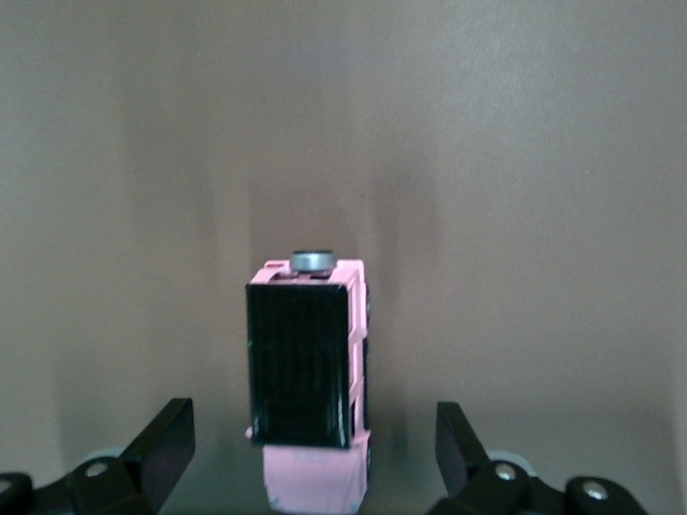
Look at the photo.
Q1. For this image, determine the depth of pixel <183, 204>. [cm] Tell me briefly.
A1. 21.5 cm.

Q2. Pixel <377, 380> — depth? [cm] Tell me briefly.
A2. Depth: 21.2 cm.

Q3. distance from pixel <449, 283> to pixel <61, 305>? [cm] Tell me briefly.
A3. Looks like 21.0 cm.

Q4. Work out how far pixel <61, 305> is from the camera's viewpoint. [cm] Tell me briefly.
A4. Roughly 22.8 cm from the viewpoint.

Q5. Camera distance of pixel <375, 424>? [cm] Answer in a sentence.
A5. It's about 21.3 cm away.

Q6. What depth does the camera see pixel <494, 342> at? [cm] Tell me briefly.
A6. Looks like 20.4 cm.

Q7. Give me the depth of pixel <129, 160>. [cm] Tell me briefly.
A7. Looks like 21.7 cm.

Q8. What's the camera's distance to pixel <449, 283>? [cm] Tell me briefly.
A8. 20.4 cm.

